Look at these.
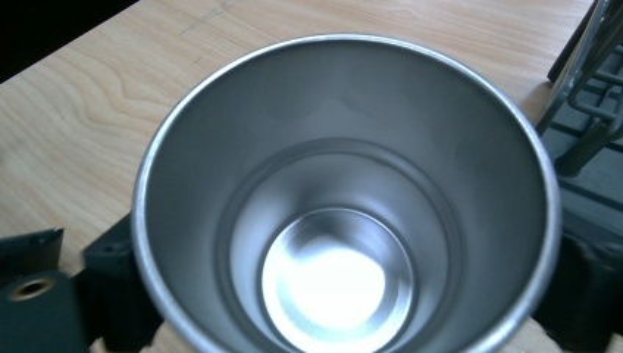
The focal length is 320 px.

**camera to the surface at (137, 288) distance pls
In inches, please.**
2.4

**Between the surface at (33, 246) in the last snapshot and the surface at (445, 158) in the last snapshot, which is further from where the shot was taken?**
surface at (33, 246) in the last snapshot

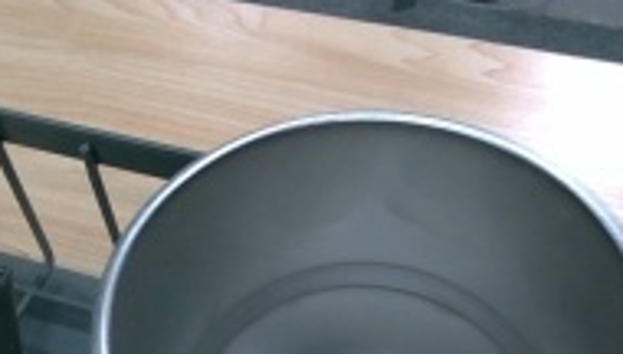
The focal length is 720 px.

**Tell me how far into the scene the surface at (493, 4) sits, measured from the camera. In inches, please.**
61.9

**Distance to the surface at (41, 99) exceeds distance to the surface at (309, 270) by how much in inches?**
7.8

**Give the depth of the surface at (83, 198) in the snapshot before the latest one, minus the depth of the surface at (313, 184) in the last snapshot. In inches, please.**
1.2

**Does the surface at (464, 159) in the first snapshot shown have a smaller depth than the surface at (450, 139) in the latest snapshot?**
yep

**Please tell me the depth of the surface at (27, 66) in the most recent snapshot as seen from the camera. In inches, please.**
14.1

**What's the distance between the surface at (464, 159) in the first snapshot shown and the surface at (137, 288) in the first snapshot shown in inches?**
2.9

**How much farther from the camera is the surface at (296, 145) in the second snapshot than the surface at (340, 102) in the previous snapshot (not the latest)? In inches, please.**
1.4

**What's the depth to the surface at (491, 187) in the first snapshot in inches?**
2.6

